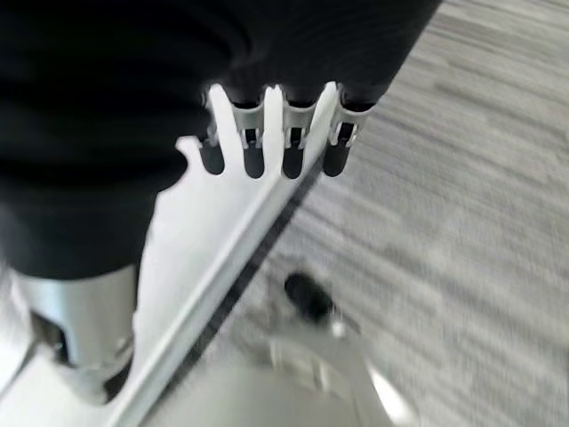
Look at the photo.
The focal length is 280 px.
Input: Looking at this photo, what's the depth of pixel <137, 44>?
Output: About 5.1 cm.
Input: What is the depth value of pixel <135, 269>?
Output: About 7.5 cm.
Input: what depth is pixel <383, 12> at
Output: About 6.2 cm.
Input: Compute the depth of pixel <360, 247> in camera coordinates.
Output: About 57.8 cm.
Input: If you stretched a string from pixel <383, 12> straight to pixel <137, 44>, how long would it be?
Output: About 5.2 cm.
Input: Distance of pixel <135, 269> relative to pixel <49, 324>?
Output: About 2.1 cm.
